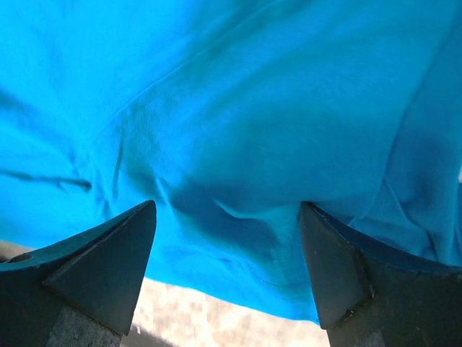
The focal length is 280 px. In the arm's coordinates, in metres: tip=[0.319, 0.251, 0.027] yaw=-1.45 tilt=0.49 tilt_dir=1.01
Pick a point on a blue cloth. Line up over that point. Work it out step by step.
Blue cloth: at (228, 111)
Where the gripper would land: (233, 197)
Gap right in the image ≈ -0.003 m
Gap up in the image ≈ 0.048 m
Image right, in the arm's axes = (cos(yaw), sin(yaw)) = (cos(-1.45), sin(-1.45)) = (0.121, -0.993)
Image up, in the arm's axes = (-sin(yaw), cos(yaw)) = (0.993, 0.121)
Move = gap right · image right + gap up · image up = -0.003 · (0.121, -0.993) + 0.048 · (0.993, 0.121) = (0.047, 0.009) m
Goal = tip + move = (0.319, 0.251) + (0.047, 0.009) = (0.366, 0.260) m
Distance to move = √(0.047² + 0.009²) = 0.048 m
Already lined up (within 0.02 m)? 0.048 ≥ 0.02, so no
